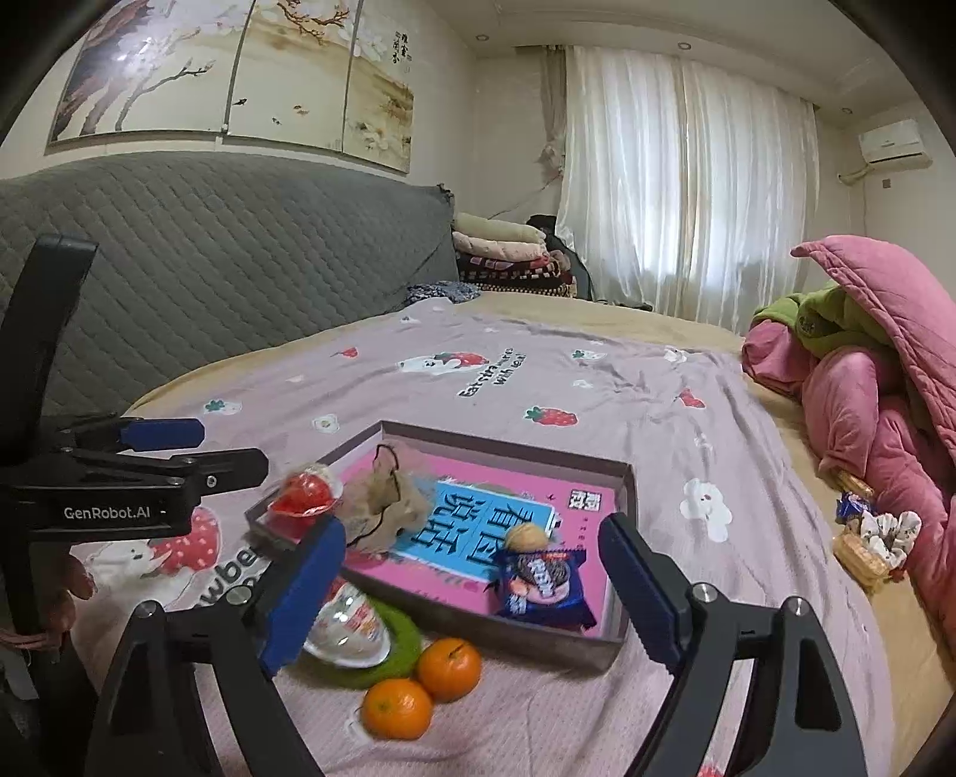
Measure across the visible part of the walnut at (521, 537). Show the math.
Actual size ≈ 3.3 cm
Endpoints: (504, 539), (548, 535)
Size in pixels = √((548 − 504)² + (539 − 535)²) = 44 px
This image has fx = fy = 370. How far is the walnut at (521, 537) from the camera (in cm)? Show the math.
Depth = focal length × actual size ÷ size in pixels = 370 × 3.3 ÷ 44 = 27.8 cm
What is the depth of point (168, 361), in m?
0.571
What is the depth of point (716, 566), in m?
0.252
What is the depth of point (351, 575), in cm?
22.0
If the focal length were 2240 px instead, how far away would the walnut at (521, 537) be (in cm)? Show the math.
Depth = focal length × actual size ÷ size in pixels = 2240 × 3.3 ÷ 44 = 168.0 cm
